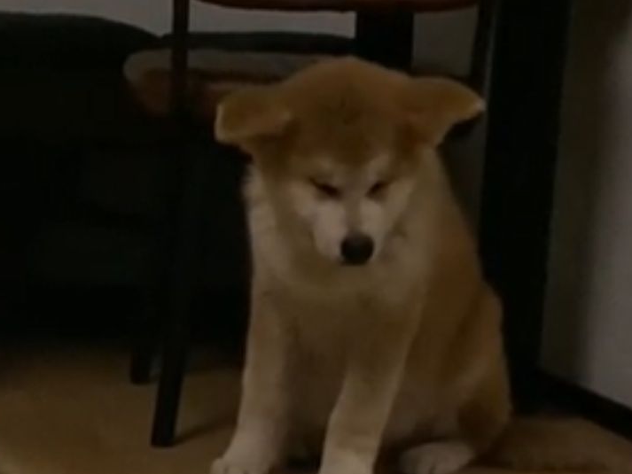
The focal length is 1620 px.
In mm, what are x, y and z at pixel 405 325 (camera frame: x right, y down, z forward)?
(113, 112, 2058)

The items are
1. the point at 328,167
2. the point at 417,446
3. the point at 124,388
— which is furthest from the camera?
the point at 124,388

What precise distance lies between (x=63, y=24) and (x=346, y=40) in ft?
1.80

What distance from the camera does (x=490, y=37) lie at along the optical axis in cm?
247

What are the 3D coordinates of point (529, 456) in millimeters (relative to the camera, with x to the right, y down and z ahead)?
(306, 315, 2334)

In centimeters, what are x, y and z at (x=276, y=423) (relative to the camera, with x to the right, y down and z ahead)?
(-5, 25, 216)

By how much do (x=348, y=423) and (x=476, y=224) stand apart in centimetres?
83

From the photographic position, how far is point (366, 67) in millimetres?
2052

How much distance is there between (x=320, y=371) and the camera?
215cm

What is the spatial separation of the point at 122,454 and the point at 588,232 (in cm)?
90

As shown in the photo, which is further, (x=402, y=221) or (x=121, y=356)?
(x=121, y=356)

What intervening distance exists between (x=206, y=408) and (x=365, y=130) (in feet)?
2.60

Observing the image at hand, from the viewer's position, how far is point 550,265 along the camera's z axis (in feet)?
9.23

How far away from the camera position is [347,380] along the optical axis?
2.07 meters

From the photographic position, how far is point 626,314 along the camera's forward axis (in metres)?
2.59

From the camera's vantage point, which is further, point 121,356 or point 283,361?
point 121,356

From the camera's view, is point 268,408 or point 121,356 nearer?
point 268,408

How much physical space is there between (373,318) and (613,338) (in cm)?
71

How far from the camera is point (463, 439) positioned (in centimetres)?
229

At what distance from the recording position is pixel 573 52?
2744mm

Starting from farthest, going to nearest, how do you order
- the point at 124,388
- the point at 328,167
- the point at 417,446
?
the point at 124,388 → the point at 417,446 → the point at 328,167

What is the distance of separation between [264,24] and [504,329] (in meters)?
1.13

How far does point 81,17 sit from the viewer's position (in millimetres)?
3243
